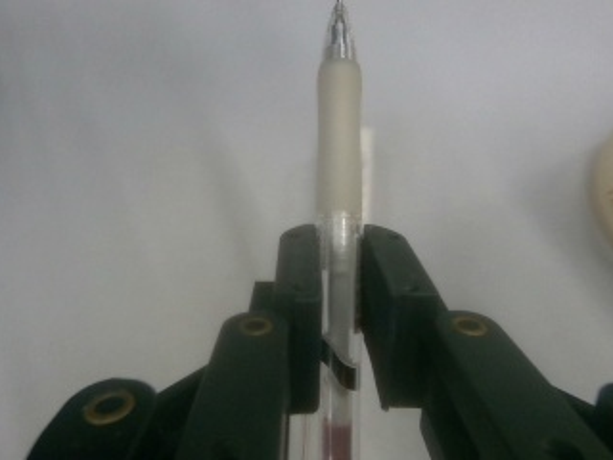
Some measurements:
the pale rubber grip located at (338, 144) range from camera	3 inches
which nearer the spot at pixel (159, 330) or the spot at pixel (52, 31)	the spot at pixel (159, 330)
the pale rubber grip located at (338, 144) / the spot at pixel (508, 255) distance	6 inches
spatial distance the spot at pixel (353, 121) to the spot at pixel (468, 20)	8 inches
